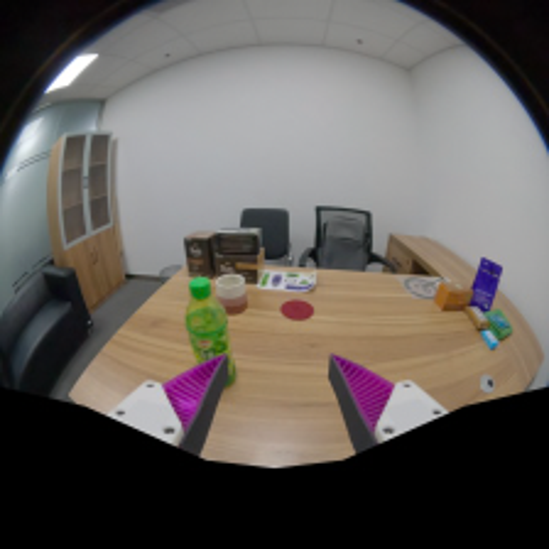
[request] depth of the spot at pixel (138, 229)
I need it in m.
[reply] The scene depth at the spot at pixel (138, 229) is 1.97m.
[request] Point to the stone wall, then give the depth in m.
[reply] I don't see a stone wall.
[request] How far away from the viewer does the wooden table @ (368, 344) sit? I need it in m.
[reply] In this image, the depth of the wooden table @ (368, 344) is roughly 0.44m.
